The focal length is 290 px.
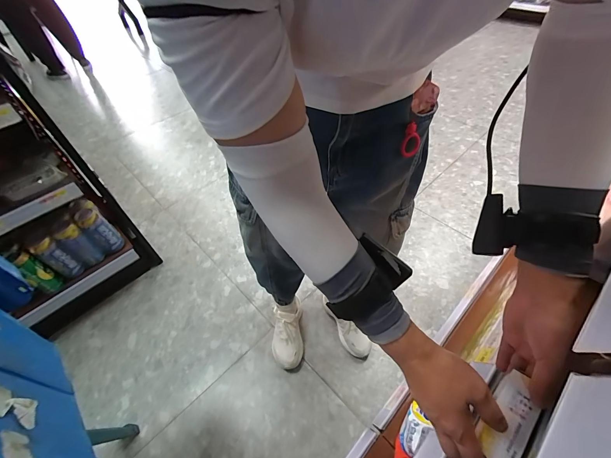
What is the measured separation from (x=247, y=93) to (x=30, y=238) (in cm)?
101.8

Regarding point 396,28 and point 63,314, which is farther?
point 63,314

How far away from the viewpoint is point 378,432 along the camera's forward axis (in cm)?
63.9

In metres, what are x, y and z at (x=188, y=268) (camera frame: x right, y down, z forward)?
(-0.470, 0.157, 1.145)

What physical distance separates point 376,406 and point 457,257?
25.88 inches

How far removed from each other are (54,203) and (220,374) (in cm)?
69.1

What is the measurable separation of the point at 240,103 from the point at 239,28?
0.04 metres

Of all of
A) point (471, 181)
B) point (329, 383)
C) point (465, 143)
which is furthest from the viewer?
point (465, 143)

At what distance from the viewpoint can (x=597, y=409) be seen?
142 mm

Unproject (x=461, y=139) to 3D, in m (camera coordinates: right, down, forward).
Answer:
(0.912, -0.524, 1.663)

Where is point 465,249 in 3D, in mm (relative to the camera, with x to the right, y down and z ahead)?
(669, 85, 1194)

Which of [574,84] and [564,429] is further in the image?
[574,84]

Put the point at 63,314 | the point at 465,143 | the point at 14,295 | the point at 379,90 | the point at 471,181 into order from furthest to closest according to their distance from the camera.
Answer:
the point at 465,143
the point at 471,181
the point at 63,314
the point at 14,295
the point at 379,90

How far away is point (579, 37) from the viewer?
223 millimetres

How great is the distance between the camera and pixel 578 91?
24.1cm

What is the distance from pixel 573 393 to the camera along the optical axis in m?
0.16

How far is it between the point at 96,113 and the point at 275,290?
1967 mm

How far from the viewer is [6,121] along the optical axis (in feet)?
1.92

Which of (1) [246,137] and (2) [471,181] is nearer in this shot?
(1) [246,137]

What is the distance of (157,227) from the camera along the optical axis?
1.28 m

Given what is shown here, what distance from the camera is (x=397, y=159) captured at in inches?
17.90

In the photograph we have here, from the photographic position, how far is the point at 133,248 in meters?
1.01

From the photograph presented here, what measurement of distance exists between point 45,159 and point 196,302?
2.016ft
